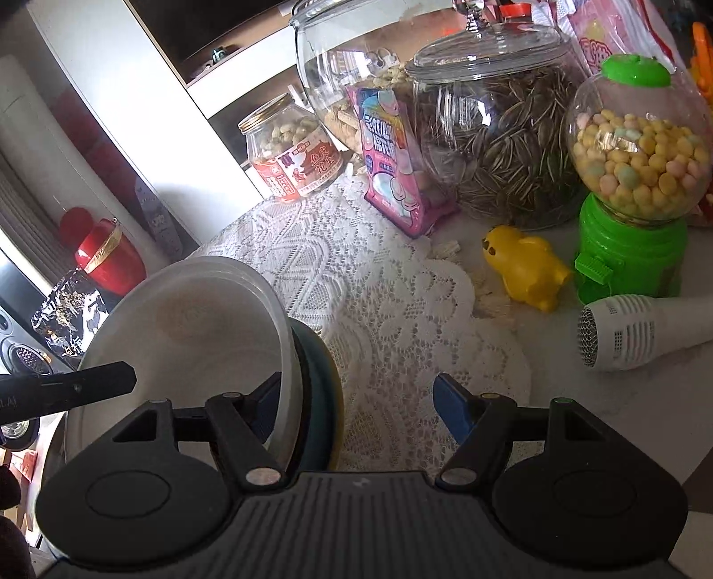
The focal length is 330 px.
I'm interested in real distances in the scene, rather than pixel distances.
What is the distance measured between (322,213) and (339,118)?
12.2cm

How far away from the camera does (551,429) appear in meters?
0.069

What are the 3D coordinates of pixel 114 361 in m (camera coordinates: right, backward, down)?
(-0.143, -0.151, 0.036)

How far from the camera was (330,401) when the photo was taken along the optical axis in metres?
0.144

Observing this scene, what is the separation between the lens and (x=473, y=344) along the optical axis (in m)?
0.197

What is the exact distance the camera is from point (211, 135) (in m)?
1.347

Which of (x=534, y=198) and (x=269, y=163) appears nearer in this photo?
(x=534, y=198)

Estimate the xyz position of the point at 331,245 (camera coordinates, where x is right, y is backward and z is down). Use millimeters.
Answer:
(-32, -351, -58)

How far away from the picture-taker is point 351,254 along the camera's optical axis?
0.323 metres

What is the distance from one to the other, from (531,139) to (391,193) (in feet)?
0.549

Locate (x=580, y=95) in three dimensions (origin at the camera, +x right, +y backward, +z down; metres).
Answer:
(0.114, -0.120, -0.107)

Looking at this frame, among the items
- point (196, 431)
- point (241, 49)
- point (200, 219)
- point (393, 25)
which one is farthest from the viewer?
point (200, 219)

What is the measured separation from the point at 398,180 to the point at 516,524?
0.295 m

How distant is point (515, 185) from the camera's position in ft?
0.645

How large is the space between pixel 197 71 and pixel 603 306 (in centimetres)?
181.7

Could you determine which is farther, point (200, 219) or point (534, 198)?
point (200, 219)

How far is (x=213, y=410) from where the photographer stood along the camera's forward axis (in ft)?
0.268

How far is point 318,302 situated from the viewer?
0.296m

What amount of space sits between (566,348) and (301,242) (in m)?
0.299

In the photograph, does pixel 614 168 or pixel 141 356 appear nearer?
pixel 614 168

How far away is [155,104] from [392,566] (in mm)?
1762

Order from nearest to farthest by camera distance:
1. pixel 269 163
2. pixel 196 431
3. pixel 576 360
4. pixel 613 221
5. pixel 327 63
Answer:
pixel 196 431 < pixel 613 221 < pixel 576 360 < pixel 327 63 < pixel 269 163

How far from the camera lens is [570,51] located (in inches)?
5.74
